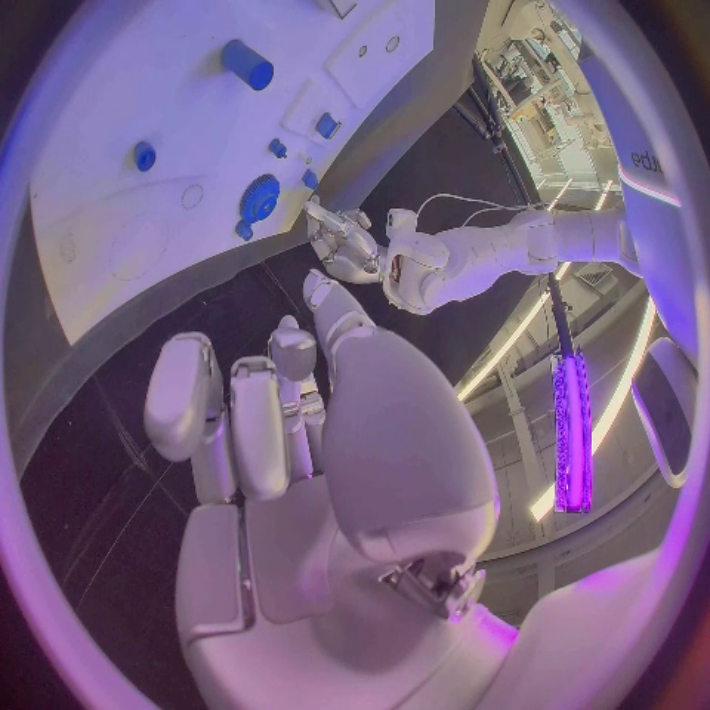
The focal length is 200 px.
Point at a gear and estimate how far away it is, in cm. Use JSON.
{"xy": [261, 197], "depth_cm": 20.9}
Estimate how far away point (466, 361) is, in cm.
120.8
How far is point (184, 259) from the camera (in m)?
0.184
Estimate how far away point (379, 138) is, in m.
0.343
